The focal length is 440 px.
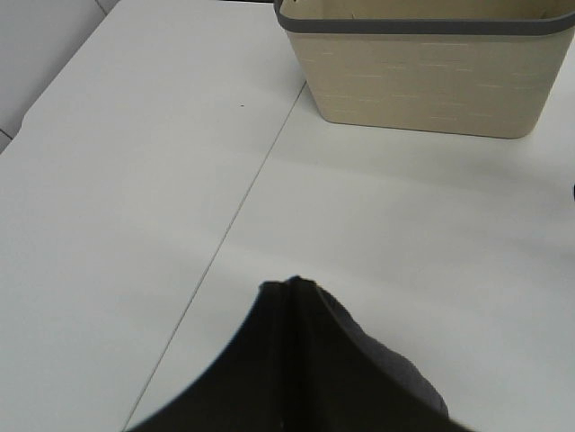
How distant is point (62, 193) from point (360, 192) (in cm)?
54.5

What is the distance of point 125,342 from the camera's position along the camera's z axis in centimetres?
61.7

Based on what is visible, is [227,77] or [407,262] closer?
[407,262]

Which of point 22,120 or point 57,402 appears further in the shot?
point 22,120

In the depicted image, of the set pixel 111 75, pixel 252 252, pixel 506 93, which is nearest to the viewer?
pixel 506 93

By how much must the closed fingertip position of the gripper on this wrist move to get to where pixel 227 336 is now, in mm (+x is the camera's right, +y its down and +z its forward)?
(-75, 150, 458)

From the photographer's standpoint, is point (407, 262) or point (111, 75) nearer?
point (407, 262)

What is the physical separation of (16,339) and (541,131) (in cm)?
80.9

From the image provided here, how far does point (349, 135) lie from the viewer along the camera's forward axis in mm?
693

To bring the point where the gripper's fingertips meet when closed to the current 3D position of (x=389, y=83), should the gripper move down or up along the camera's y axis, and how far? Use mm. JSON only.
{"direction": "up", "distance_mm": 180}

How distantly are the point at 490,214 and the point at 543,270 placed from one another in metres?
0.088

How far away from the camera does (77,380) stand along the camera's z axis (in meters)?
0.607

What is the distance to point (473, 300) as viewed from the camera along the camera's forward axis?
0.516 meters

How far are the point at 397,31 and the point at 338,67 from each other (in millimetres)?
100

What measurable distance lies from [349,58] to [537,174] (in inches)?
11.11

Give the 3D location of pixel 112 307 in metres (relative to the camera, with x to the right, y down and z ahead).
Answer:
(-0.253, 0.162, 0.653)

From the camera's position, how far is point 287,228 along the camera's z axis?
637mm

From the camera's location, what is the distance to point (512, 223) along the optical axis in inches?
21.59

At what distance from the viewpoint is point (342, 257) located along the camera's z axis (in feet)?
1.932

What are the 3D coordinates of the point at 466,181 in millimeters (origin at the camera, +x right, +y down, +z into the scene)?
(241, -20, 595)

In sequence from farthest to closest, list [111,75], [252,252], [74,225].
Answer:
[111,75]
[74,225]
[252,252]

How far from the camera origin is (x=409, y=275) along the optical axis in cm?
55.1

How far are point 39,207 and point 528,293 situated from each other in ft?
2.586

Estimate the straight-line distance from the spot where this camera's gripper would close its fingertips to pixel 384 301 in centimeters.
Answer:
45.0

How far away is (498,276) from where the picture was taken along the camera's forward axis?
0.521 metres

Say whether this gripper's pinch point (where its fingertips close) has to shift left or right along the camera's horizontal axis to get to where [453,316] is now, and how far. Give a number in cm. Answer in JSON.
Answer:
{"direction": "right", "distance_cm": 19.2}

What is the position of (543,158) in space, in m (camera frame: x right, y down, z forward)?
(0.334, -0.049, 0.582)
